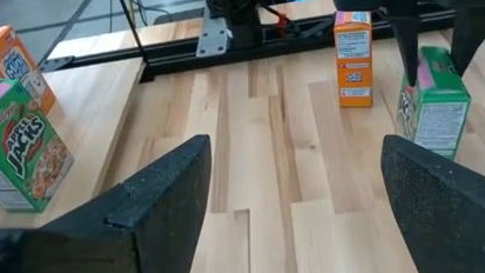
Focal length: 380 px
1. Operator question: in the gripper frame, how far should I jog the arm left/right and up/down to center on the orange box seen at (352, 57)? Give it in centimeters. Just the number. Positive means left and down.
(-9.5, 6.8)
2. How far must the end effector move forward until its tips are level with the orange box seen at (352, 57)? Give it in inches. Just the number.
13.4
